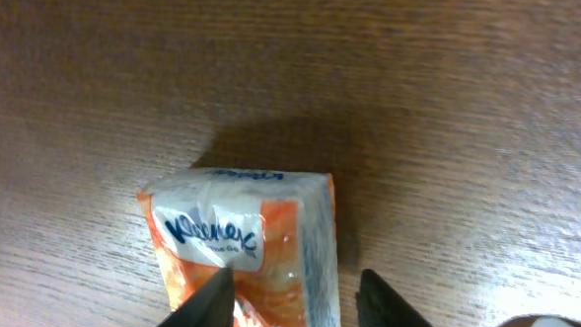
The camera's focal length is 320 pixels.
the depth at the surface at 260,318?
8.8 cm
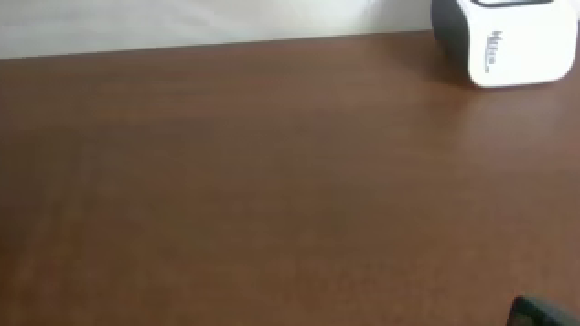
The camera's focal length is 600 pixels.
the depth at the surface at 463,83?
53.9 cm
